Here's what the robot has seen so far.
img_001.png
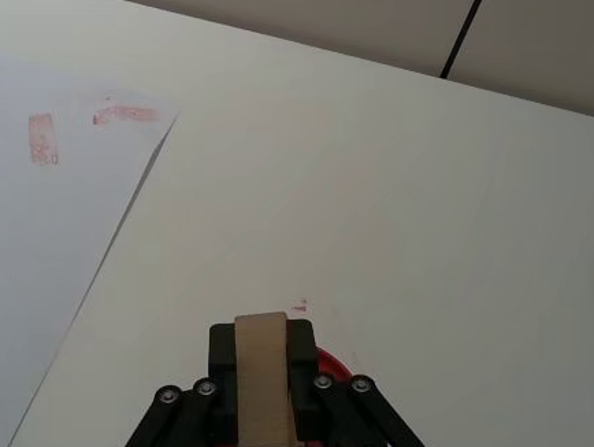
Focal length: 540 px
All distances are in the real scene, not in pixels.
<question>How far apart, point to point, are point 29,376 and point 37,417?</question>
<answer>17 mm</answer>
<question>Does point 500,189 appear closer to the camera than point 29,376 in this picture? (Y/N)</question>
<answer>N</answer>
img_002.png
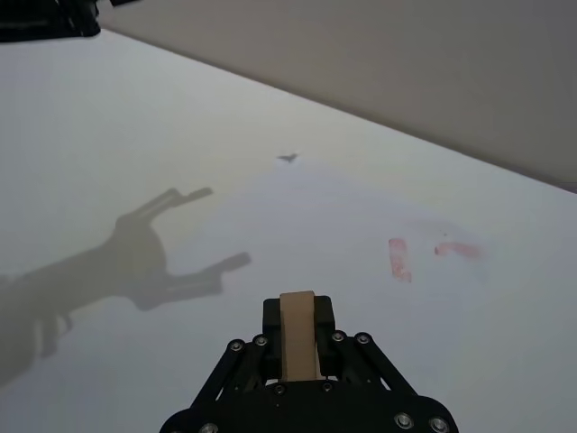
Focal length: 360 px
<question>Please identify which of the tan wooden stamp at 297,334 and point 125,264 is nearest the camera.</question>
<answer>the tan wooden stamp at 297,334</answer>
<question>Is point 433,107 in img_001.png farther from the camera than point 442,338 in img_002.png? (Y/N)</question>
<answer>Y</answer>
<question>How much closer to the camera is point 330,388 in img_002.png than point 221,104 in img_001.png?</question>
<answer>214 mm</answer>
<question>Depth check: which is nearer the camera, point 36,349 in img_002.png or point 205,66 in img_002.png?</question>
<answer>point 36,349 in img_002.png</answer>
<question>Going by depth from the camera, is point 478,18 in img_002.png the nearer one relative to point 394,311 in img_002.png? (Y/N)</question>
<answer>N</answer>
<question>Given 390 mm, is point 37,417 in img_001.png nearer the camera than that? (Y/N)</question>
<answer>Y</answer>
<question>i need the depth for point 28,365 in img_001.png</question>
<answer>201 mm</answer>
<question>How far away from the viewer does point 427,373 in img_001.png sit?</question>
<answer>239 mm</answer>
